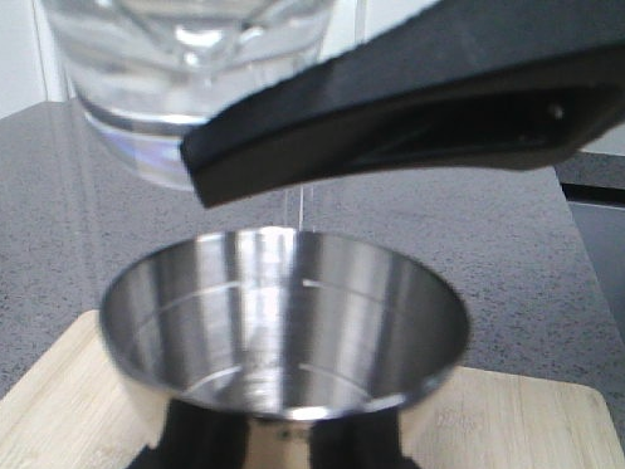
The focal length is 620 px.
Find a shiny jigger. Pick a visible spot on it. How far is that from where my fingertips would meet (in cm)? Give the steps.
Where the fingertips would meet: pixel (271, 452), depth ≈ 11.6 cm
Shiny jigger: pixel (271, 348), depth ≈ 10.9 cm
Ahead = object depth - fingertip depth = 10.9 - 11.6 = -0.7 cm
Right of the fingertips ≈ 0.0 cm
Down from the fingertips ≈ -2.0 cm
Distance = √(ahead² + right² + down²) = √((-0.7)² + 0.0² + (-2.0)²) = 2.1 cm
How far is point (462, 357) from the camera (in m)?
0.075
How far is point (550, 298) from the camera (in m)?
0.423
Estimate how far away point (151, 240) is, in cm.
48.2
